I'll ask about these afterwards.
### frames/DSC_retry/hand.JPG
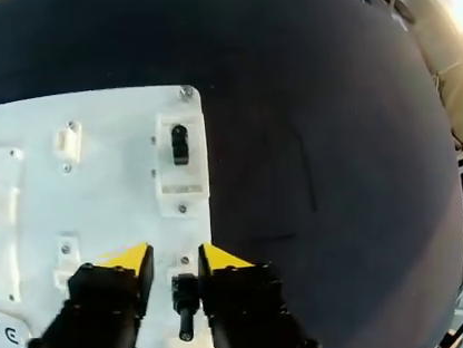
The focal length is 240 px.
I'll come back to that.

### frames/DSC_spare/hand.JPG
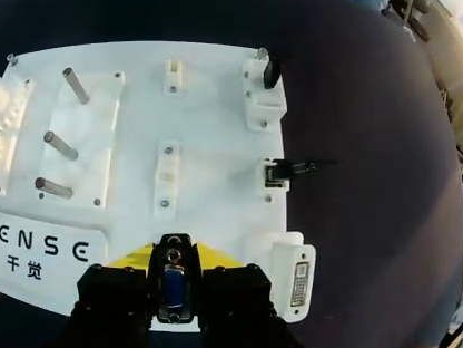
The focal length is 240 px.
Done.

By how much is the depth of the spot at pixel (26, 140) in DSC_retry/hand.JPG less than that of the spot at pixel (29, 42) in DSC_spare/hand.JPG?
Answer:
46 mm
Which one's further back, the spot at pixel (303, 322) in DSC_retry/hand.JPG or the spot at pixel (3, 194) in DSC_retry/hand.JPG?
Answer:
the spot at pixel (303, 322) in DSC_retry/hand.JPG
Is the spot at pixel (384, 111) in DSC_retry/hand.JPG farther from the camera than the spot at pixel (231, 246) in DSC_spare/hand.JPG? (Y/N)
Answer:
Y
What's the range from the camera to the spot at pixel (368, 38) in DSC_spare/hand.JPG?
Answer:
291 mm
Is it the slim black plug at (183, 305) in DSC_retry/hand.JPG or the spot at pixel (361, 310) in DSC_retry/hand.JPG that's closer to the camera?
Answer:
the slim black plug at (183, 305) in DSC_retry/hand.JPG
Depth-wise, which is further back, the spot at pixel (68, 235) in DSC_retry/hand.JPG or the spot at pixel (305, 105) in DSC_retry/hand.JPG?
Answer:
the spot at pixel (305, 105) in DSC_retry/hand.JPG
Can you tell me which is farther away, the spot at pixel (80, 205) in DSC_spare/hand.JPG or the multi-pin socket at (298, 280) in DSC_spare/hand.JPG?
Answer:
the spot at pixel (80, 205) in DSC_spare/hand.JPG
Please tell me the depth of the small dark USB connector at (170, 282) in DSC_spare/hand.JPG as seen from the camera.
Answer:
84 mm
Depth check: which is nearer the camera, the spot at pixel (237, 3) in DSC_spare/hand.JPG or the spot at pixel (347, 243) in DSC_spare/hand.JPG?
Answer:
the spot at pixel (347, 243) in DSC_spare/hand.JPG
